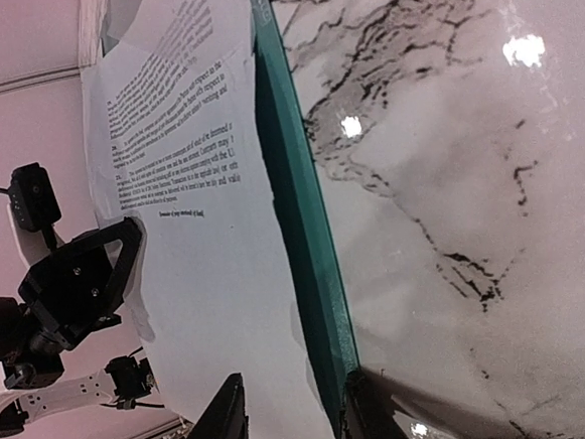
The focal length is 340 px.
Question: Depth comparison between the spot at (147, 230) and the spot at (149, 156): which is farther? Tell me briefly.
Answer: The spot at (147, 230) lies farther out.

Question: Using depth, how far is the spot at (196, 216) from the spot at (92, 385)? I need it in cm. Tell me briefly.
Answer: Approximately 57.8 cm.

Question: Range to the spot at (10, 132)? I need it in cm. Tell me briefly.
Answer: Roughly 66.9 cm.

